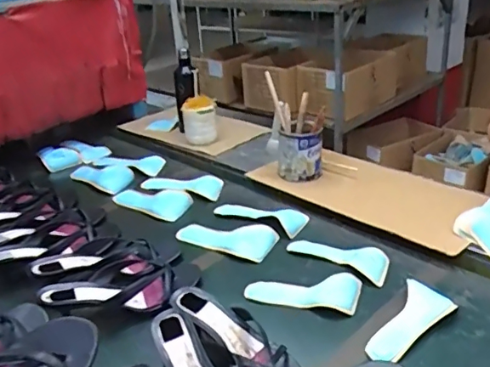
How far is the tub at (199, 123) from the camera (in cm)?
142.9
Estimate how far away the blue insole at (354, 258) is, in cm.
93.4
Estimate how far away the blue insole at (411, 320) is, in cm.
74.7
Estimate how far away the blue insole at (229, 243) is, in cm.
100.7
